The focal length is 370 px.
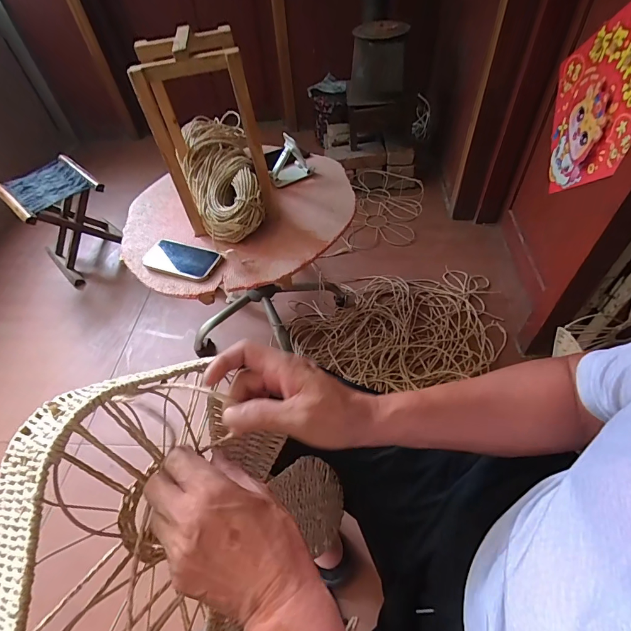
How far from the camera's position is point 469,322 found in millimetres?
1092

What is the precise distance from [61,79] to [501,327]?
6.788 ft

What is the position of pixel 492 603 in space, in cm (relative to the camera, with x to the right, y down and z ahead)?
(13.7, 22.3, 28.7)

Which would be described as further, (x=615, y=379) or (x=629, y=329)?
(x=629, y=329)

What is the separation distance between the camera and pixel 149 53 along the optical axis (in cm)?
64.7

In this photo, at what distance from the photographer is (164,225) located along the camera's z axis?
85.3cm

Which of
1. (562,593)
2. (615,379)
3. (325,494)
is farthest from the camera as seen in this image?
(325,494)

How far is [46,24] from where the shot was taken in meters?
1.48

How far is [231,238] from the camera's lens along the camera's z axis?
2.553 feet

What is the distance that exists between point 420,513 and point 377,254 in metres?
1.01

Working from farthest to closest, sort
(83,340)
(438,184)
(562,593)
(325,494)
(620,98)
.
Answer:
(438,184), (83,340), (620,98), (325,494), (562,593)

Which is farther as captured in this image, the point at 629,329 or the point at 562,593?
the point at 629,329

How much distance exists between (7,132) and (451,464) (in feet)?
7.05

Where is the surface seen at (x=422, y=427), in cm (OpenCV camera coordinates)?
(9.9, 10.4, 34.4)

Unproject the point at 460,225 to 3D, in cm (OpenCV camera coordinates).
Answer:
(53.6, -33.2, 137.0)

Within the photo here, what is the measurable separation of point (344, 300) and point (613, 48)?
0.81 meters

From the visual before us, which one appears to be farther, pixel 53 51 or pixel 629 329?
pixel 53 51

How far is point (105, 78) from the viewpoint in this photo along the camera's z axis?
5.336ft

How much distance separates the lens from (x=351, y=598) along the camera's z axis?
28.08 inches

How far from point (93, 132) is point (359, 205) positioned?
4.553 feet

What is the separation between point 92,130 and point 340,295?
1587mm

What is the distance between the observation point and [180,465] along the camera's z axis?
29.5cm

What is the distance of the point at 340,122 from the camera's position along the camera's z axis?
1.60 meters
